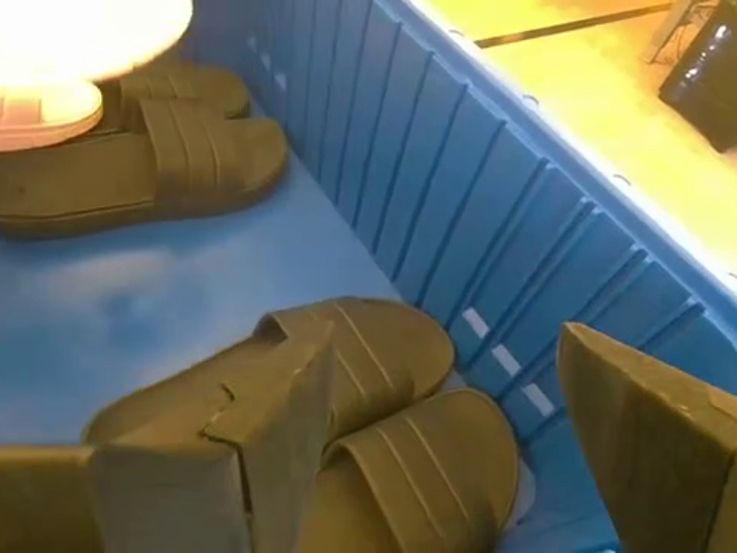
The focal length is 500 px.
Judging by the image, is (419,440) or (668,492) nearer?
(668,492)

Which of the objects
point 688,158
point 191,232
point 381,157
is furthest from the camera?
point 688,158

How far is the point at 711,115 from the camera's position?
2.240 m

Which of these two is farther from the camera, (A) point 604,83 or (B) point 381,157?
(A) point 604,83

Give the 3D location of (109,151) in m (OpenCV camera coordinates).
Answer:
(-0.207, -0.101, 0.410)

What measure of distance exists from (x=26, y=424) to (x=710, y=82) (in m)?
2.817

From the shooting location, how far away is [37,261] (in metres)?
0.380

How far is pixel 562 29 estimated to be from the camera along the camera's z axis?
8.877 ft

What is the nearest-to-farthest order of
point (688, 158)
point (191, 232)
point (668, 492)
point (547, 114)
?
point (668, 492) < point (547, 114) < point (191, 232) < point (688, 158)

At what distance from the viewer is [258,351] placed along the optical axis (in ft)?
1.053

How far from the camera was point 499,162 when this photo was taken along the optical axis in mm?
256

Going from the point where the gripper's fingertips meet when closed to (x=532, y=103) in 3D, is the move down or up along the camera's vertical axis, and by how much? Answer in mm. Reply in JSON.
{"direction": "up", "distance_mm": 104}

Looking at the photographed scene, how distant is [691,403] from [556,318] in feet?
0.679

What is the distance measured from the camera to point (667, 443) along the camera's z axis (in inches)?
2.62

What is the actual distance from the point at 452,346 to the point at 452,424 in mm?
65

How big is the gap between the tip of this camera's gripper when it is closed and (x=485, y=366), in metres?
0.237

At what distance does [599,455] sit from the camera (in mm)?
86

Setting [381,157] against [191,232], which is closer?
[381,157]

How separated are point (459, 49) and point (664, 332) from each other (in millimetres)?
174

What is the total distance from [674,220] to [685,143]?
98.80 inches

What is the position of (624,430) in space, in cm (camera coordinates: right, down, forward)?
(4.1, 2.5, 7.7)

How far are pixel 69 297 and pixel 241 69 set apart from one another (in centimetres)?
27.4

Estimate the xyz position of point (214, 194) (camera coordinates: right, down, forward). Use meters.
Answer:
(-0.120, -0.064, 0.396)

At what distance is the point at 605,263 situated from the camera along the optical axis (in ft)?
0.738

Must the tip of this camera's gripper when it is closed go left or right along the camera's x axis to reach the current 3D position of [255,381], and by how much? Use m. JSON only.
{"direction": "left", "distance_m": 0.035}

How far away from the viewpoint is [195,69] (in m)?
0.457

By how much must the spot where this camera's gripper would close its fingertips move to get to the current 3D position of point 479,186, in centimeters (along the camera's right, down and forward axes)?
(4.5, -6.8, 16.6)
